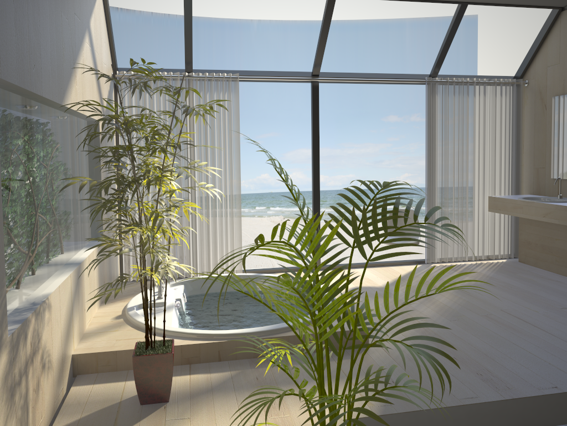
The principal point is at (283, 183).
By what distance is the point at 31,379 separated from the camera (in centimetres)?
211

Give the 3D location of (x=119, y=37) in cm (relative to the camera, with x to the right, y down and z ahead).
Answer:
(-466, -416, 1397)

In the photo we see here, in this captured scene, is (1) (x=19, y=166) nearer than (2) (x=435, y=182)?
Yes

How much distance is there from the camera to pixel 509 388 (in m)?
2.62

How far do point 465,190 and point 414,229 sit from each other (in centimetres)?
433

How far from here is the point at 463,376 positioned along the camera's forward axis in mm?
2764

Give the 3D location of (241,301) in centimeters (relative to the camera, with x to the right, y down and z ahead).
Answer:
(-36, 101, 420)

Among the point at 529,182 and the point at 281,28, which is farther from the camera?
the point at 281,28

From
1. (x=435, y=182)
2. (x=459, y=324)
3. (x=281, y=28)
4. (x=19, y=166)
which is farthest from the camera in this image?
(x=281, y=28)

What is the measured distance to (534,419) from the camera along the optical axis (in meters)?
2.53

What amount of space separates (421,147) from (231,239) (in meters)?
11.7

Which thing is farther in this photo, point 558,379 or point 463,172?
point 463,172

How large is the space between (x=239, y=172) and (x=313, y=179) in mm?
834

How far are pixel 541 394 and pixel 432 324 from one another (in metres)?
1.59

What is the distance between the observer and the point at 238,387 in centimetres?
267

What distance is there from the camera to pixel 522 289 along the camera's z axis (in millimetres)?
4528

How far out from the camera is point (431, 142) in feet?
17.9

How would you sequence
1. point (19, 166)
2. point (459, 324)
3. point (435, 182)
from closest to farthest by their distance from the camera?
point (19, 166) → point (459, 324) → point (435, 182)

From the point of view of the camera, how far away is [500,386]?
2646 mm

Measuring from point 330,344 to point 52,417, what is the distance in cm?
157

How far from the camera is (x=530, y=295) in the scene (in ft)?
14.1

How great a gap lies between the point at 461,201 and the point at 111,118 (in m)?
4.27

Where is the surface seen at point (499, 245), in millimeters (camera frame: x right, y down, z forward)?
(2501, 717, 5683)
